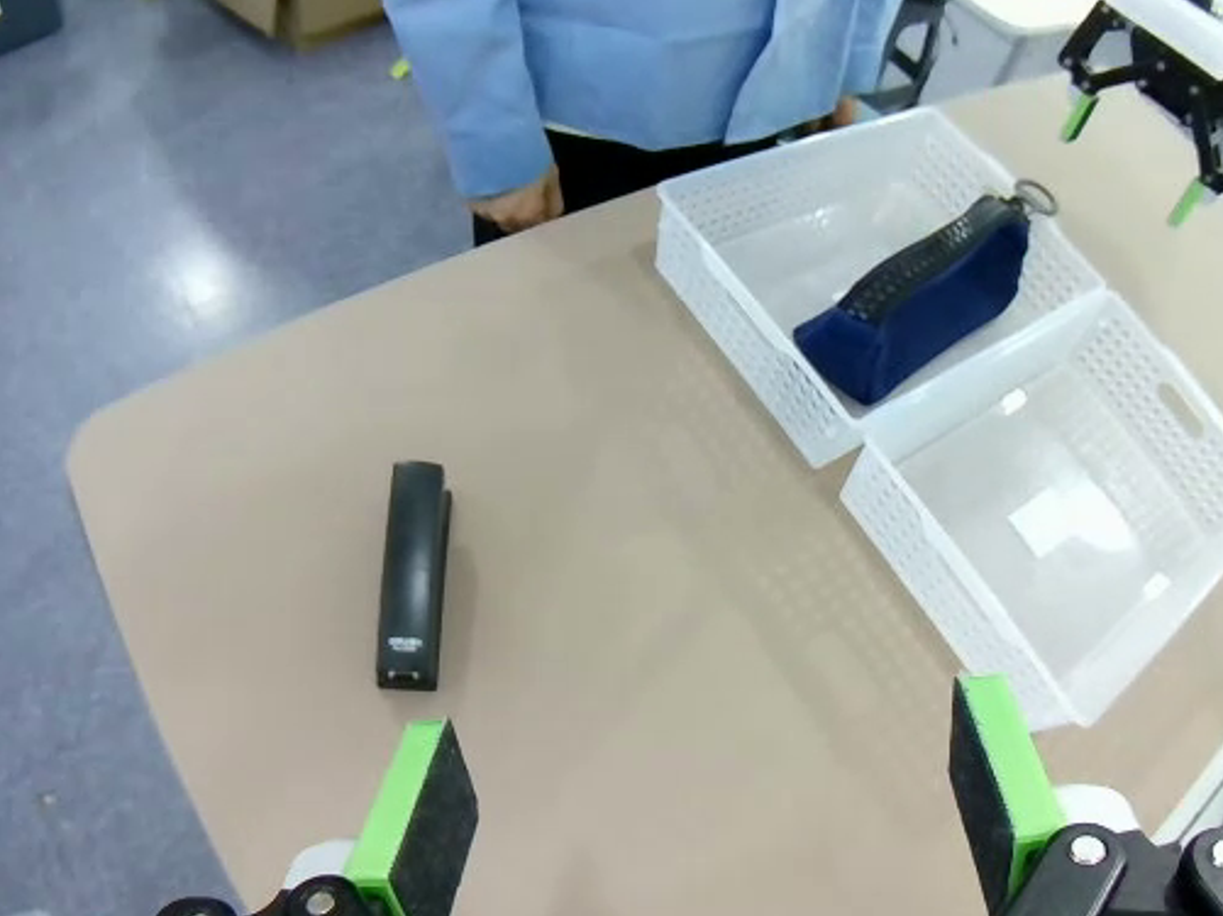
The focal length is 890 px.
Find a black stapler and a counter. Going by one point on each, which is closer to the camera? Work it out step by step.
Black stapler: pixel (413, 575), depth ≈ 43.8 cm
Counter: pixel (687, 680), depth ≈ 48.7 cm
Depths: 43.8 < 48.7
Answer: black stapler
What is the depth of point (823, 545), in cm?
54.3
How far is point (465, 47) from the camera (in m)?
0.579
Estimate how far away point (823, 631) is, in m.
0.516
